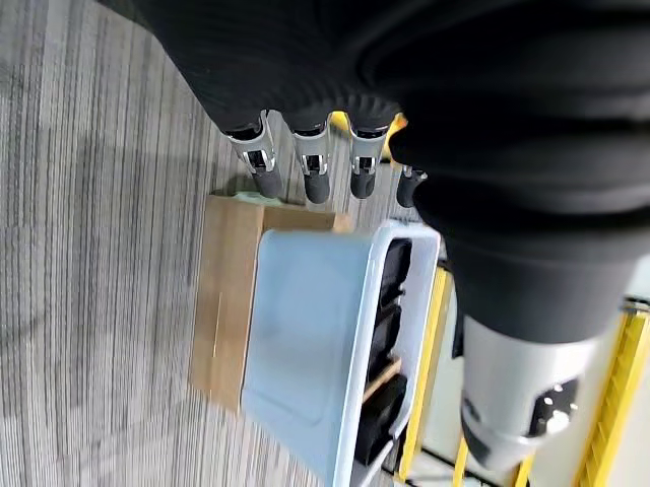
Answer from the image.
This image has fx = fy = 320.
1. Estimate the camera's range to point (x=319, y=386). Report lengths in m. Digits only.
0.502
2. What distance separates point (x=591, y=254) from the camera in m? Digits only.
0.050
3. Estimate the distance between the camera and point (x=84, y=240). Report lengths in m. Digits only.
0.474
4. whether point (x=95, y=150) is farther from the viewer than point (x=291, y=213)
no
5. What's the z-distance of point (x=526, y=314) from the camera in m? Digits only.
0.058
